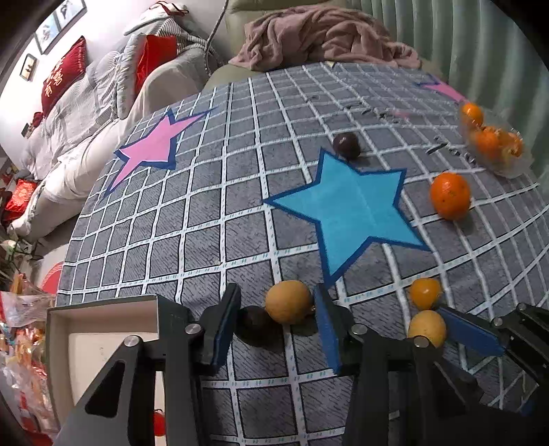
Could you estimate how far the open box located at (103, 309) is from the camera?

4.8 in

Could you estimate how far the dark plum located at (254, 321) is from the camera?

4.4 in

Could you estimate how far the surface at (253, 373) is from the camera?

4.4 in

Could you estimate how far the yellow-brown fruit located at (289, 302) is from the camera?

4.4 in

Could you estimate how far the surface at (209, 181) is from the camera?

8.0 in

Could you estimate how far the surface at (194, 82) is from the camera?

22.9 in

